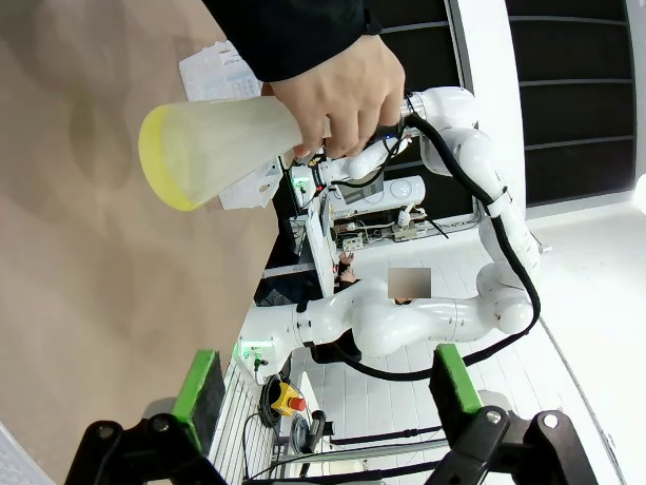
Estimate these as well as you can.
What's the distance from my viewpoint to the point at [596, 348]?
Somewhere near 271.8 centimeters.
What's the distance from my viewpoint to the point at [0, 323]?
Somewhere near 18.8 centimeters.
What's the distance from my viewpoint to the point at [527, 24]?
Somewhere near 355.3 centimeters.
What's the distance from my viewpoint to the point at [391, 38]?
Somewhere near 397.8 centimeters.
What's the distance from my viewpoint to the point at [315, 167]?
Somewhere near 198.1 centimeters.
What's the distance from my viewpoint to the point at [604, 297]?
Somewhere near 318.2 centimeters.
